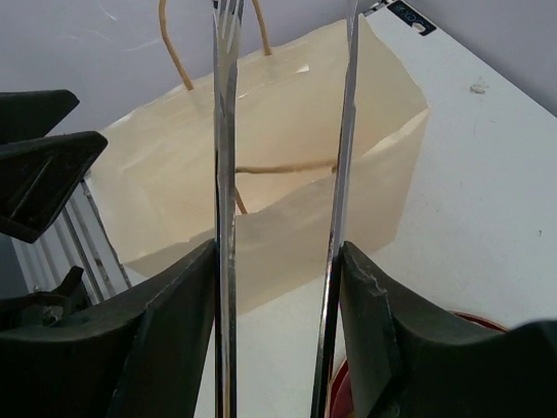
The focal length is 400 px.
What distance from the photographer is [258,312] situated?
22.15 inches

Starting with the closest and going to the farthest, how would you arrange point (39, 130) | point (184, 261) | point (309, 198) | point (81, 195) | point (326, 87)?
point (184, 261) < point (309, 198) < point (39, 130) < point (326, 87) < point (81, 195)

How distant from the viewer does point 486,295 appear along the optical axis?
20.45 inches

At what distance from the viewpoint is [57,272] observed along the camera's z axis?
2.144 ft

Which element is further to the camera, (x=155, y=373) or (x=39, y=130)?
(x=39, y=130)

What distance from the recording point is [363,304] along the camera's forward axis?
9.3 centimetres

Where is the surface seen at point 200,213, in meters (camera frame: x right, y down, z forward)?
(-0.092, 0.005, 0.479)

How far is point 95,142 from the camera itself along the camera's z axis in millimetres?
285

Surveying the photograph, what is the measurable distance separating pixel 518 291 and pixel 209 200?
0.419 m

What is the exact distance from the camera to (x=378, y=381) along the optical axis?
0.254 ft

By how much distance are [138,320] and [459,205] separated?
58.2 cm

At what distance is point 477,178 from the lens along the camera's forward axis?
59.3 cm

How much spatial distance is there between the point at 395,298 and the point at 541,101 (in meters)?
0.706

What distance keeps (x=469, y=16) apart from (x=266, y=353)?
63.4 centimetres

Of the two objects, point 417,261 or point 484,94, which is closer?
point 417,261

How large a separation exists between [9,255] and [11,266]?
0.074ft

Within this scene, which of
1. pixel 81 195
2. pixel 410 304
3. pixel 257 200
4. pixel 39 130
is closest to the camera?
pixel 410 304

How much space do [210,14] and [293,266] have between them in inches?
17.18

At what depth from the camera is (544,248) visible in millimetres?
532

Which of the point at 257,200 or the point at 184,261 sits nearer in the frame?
the point at 184,261

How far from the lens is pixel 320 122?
1.529 ft

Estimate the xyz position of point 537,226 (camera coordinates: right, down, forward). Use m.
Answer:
(0.365, 0.025, 0.546)

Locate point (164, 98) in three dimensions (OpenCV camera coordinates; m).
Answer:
(-0.100, -0.096, 0.354)
